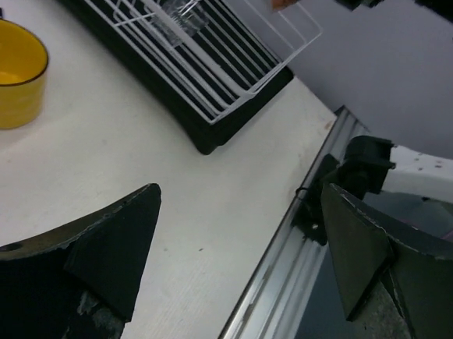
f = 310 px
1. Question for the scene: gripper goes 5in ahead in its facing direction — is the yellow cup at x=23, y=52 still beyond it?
yes
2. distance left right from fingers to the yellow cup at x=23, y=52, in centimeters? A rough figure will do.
left: 24cm
